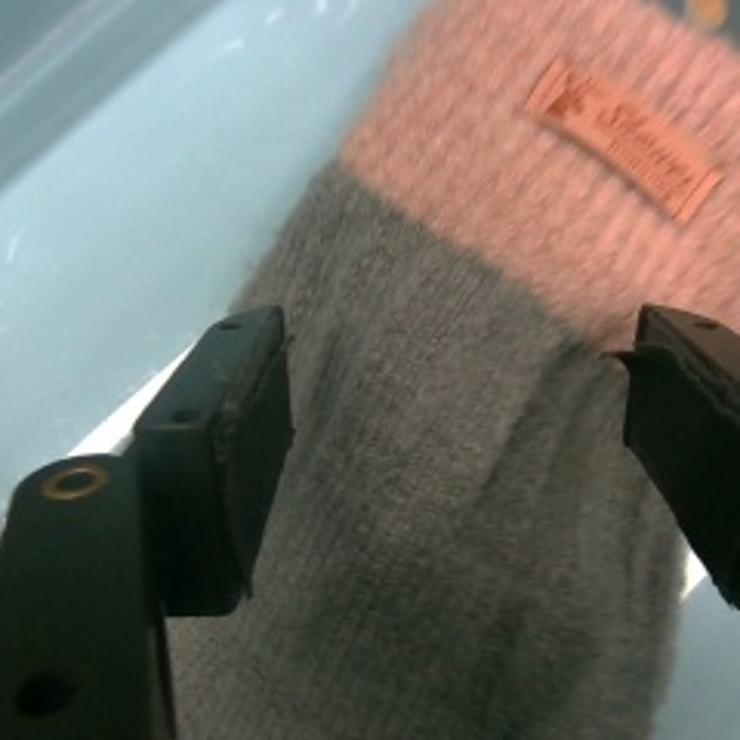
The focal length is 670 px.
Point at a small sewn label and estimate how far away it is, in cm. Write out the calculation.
Pixel: (581, 103)
Edges: (543, 76), (707, 196)
Size in the image = √((707 - 543)² + (196 - 76)²) = 203 px
Physical size ≈ 3.9 cm
Distance from the camera = focal length · physical size / size in the image = 670 · 3.9 / 203 = 12.9 cm
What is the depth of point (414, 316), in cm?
12.0
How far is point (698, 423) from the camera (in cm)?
8.6
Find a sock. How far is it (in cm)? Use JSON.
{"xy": [457, 615], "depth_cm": 11.2}
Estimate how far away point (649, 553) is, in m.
0.117
